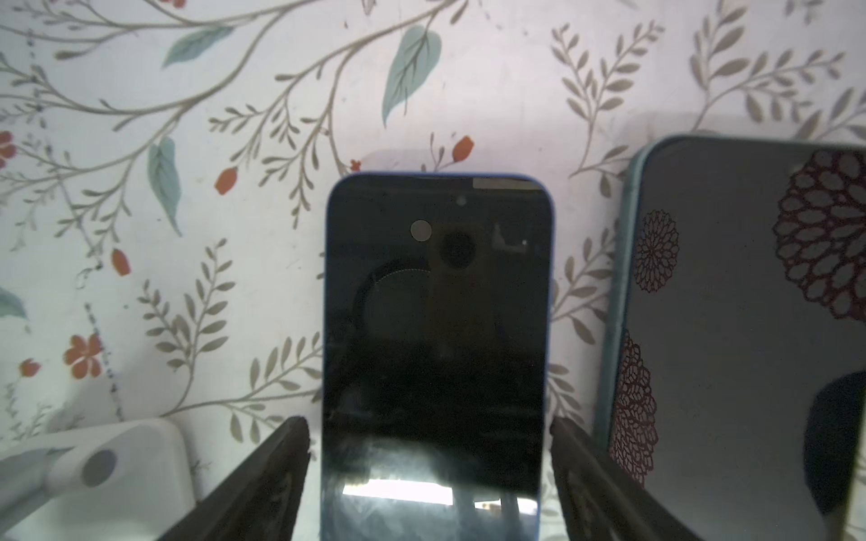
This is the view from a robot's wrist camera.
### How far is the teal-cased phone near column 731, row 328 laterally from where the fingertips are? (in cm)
Right: 9.0 cm.

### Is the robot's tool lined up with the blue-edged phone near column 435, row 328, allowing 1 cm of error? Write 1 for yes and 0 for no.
0

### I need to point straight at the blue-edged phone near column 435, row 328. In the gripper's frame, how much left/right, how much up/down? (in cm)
Right: 0.3 cm, then up: 2.6 cm.

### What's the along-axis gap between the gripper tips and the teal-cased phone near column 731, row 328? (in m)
0.009 m.

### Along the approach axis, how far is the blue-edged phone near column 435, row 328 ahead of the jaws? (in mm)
16 mm.

